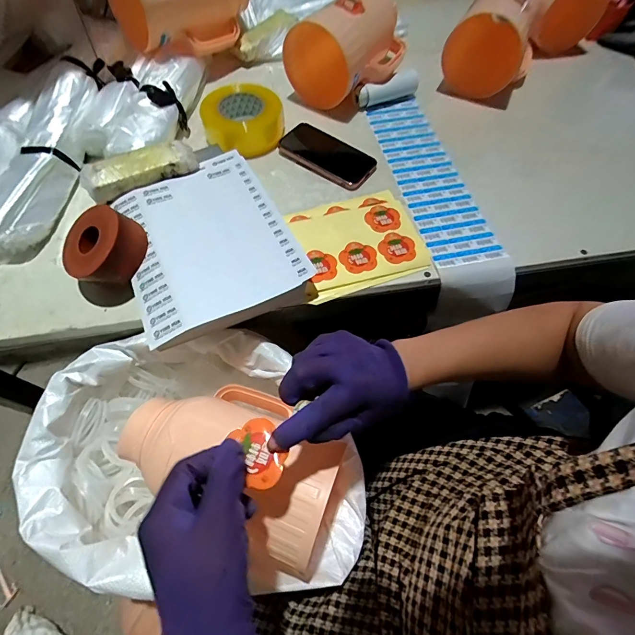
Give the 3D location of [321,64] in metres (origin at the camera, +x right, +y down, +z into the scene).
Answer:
(0.007, -0.433, 0.618)

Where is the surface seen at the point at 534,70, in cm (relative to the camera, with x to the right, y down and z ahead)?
(46.6, -53.1, 77.6)

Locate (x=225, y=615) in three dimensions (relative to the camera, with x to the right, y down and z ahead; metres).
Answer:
(-0.057, 0.185, 0.225)

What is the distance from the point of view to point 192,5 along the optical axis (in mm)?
638

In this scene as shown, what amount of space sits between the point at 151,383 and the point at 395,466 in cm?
35.9

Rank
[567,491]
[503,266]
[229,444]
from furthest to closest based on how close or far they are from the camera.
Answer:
[503,266] → [229,444] → [567,491]

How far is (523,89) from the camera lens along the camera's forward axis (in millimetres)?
734

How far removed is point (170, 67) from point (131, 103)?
120 millimetres

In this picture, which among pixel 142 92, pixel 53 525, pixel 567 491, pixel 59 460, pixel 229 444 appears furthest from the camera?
pixel 142 92

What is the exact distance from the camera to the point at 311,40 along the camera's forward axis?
23.27 inches

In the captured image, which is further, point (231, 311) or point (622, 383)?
point (231, 311)

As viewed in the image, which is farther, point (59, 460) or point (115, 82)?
point (115, 82)

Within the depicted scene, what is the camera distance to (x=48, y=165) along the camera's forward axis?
53.6cm

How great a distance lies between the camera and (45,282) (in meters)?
0.499

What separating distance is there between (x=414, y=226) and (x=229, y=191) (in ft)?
0.933

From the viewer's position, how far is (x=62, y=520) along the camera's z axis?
403 mm

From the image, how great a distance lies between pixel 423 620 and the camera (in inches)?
13.11

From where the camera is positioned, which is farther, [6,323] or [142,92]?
[142,92]

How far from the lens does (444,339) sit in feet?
1.303

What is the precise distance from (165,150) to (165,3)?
295 millimetres

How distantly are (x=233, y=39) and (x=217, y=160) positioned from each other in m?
0.319

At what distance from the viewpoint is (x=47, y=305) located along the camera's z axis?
0.485 metres

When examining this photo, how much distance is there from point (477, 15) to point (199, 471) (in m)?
0.824
